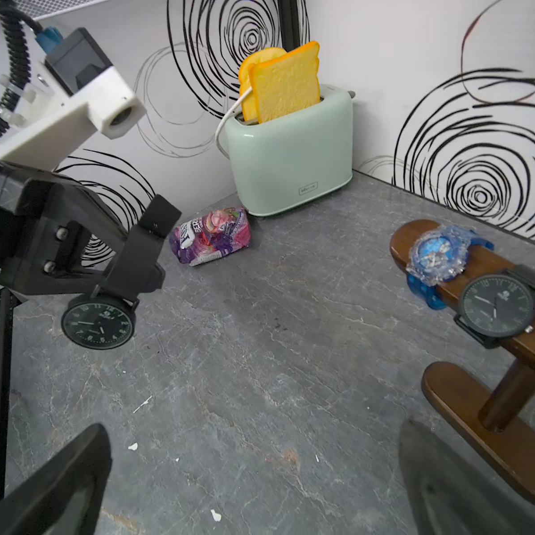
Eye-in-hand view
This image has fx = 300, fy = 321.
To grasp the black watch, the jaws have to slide right.
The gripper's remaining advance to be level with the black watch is 4.1 in.
